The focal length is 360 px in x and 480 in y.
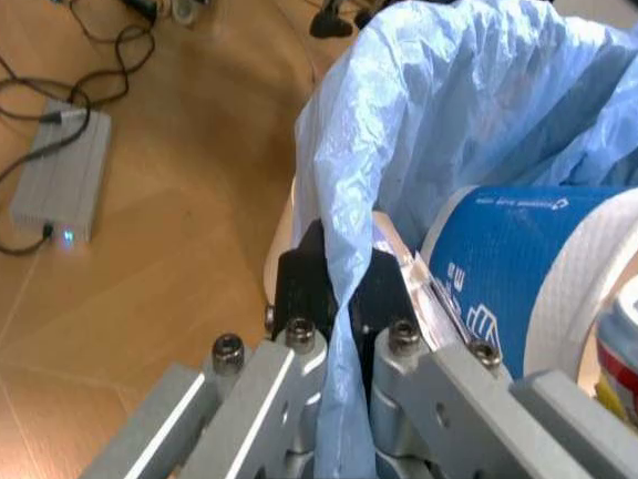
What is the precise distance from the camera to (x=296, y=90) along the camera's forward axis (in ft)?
4.323

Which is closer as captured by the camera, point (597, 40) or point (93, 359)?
point (597, 40)

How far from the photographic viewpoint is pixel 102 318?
684mm

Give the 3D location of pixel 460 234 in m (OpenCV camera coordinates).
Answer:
(0.062, -0.002, 0.161)

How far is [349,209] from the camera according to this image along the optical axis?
97mm

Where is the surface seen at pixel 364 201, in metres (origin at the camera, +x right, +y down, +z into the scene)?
(0.013, -0.008, 0.101)

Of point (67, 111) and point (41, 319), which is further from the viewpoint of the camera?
point (67, 111)

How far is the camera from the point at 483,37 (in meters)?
0.138

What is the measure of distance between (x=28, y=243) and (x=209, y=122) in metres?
0.516

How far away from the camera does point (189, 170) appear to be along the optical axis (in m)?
0.932

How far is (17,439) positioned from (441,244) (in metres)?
0.709

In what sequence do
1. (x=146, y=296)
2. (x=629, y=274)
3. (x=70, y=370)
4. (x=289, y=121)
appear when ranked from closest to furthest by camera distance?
(x=629, y=274) < (x=70, y=370) < (x=146, y=296) < (x=289, y=121)

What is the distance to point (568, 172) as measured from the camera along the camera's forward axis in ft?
0.552

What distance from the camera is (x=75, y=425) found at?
595mm

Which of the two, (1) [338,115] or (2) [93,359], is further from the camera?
(2) [93,359]

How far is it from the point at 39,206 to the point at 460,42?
807 mm

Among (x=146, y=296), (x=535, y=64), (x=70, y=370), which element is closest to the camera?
(x=535, y=64)

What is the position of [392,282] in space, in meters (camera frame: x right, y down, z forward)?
(0.022, 0.010, 0.108)

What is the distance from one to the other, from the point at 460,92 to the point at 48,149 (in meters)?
0.864

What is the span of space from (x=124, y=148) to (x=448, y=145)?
2.946 ft

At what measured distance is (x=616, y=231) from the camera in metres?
0.107

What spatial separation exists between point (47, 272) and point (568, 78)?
0.826 meters

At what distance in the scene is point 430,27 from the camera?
0.417 feet
